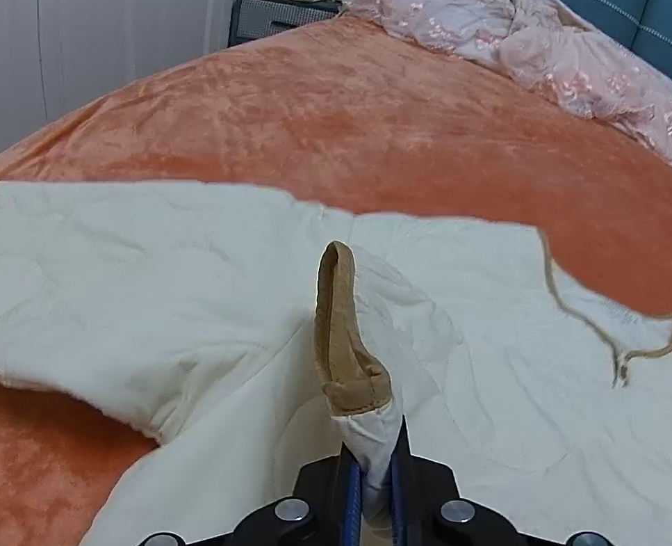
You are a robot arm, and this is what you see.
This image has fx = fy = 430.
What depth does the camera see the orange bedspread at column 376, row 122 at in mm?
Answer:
Approximately 502 millimeters
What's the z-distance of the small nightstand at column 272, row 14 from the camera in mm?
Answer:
Approximately 1319 millimeters
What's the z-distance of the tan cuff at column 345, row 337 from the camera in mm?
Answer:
Approximately 107 millimeters
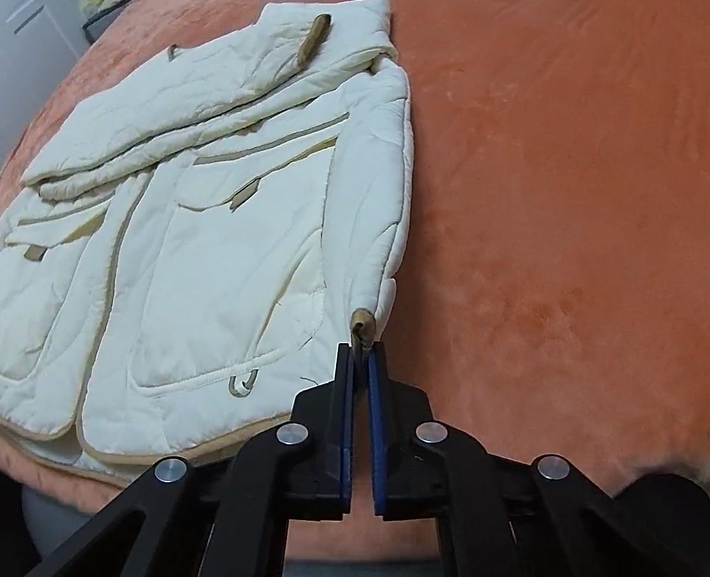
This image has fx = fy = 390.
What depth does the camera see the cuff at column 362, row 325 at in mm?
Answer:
Approximately 135 millimeters
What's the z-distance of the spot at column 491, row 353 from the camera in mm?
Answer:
Approximately 186 millimeters
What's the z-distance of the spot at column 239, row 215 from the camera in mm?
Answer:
Approximately 254 millimeters
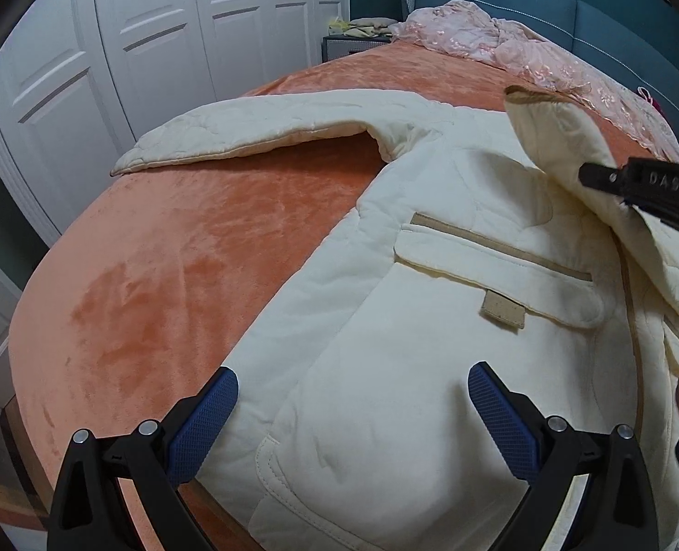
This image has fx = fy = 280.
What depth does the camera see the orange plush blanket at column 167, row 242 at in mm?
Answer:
Approximately 196 millimeters
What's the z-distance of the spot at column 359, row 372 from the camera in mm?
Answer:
Approximately 118 millimeters
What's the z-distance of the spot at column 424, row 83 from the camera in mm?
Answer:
Approximately 473 millimeters
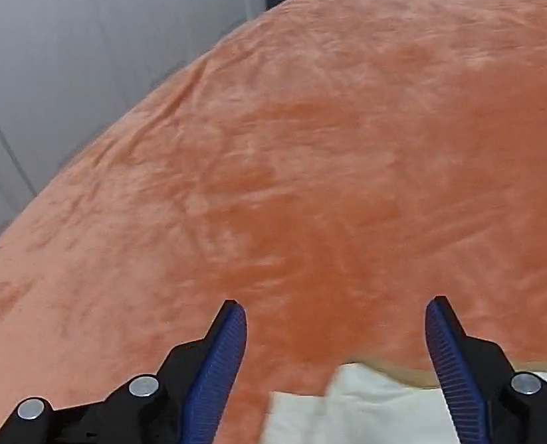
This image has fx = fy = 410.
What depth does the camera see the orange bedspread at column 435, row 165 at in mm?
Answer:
Approximately 338 millimeters
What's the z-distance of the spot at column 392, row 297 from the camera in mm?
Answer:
Approximately 258 millimeters
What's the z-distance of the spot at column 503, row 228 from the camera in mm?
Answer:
Approximately 280 millimeters
